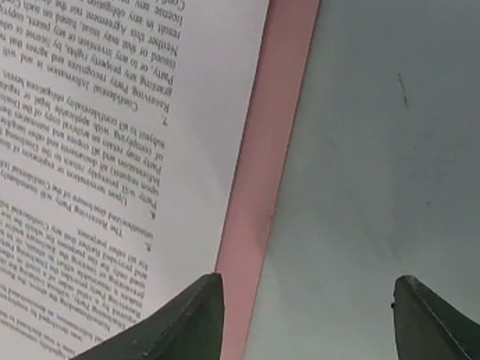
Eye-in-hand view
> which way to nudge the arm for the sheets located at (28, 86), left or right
left
